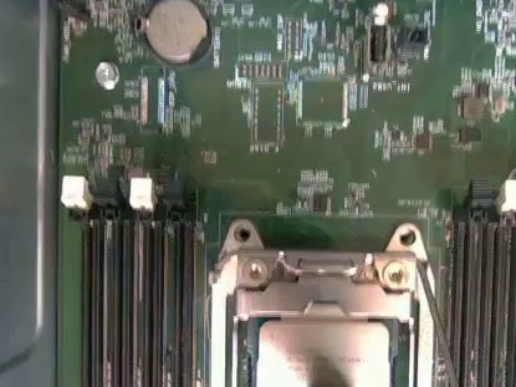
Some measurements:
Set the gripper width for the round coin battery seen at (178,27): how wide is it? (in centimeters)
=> 2.2 centimeters
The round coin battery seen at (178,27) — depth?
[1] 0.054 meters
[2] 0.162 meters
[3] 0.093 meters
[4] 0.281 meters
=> 2
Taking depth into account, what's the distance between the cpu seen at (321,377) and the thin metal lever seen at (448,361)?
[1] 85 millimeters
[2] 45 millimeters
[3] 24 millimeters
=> 2
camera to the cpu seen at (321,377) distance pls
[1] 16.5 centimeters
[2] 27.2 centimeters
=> 1
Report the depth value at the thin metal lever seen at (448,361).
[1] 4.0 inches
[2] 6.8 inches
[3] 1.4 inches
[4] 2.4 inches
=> 2
